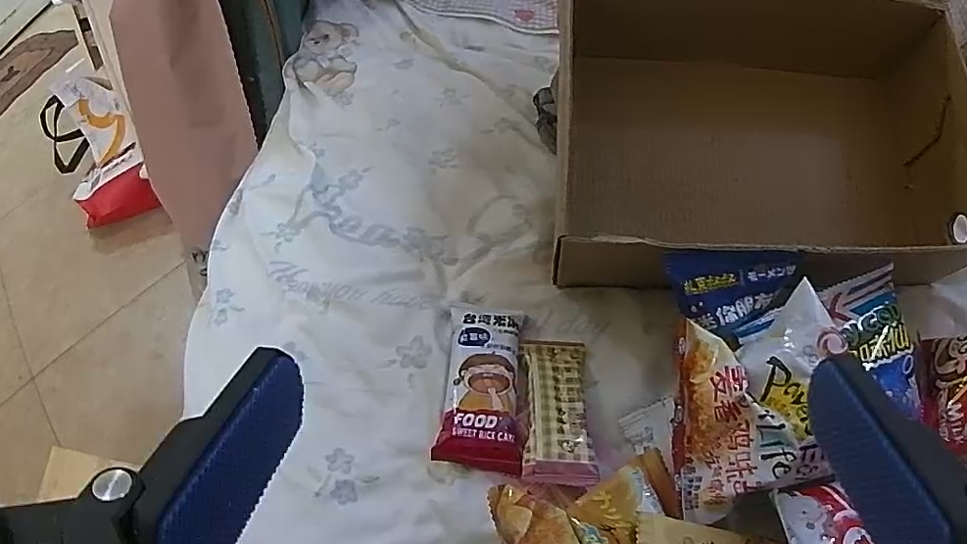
[request] The red-and-white packet at (480, 428) — how wide is it in reality? Report lengths in cm.
[reply] 3.7
[request] which one closer to camera, the white quilt at (399, 189) or the red-and-white packet at (480, 428)?
[reply] red-and-white packet
[request] In this picture, how far from the camera is the cardboard box at (731, 110)? Report lengths in cm.
[reply] 43.2
